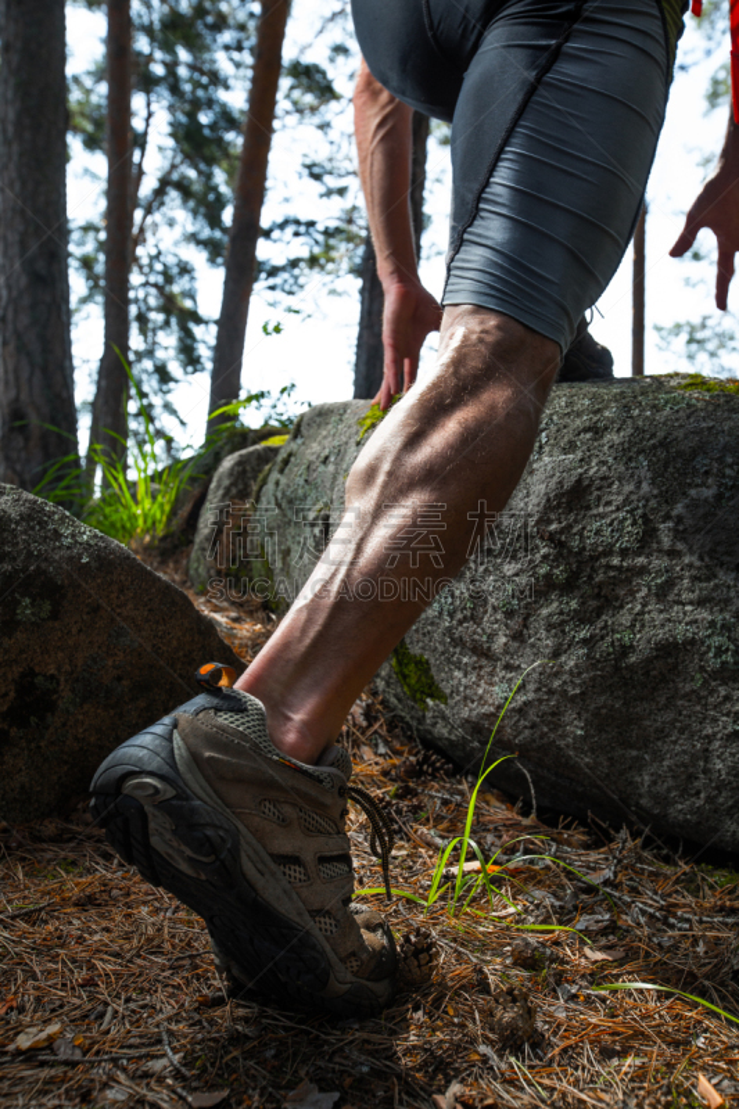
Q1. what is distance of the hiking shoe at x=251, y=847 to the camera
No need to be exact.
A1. 53cm

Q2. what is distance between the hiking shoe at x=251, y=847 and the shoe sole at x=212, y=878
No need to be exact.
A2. 3cm

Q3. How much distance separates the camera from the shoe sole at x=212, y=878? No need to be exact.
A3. 52cm

